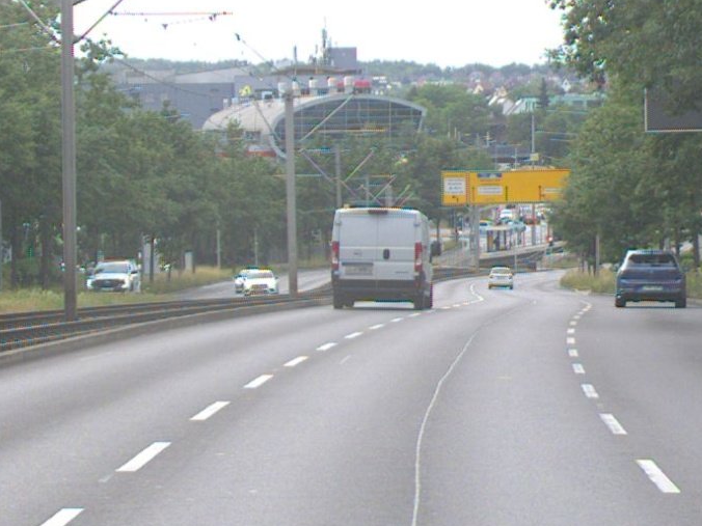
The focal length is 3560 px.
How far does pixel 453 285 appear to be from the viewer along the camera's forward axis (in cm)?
7758

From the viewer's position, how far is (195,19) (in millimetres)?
69263

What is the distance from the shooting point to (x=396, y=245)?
255ft

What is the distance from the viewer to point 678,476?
2364 centimetres

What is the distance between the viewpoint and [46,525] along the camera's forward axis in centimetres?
1917

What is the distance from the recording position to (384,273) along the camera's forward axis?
7754 cm
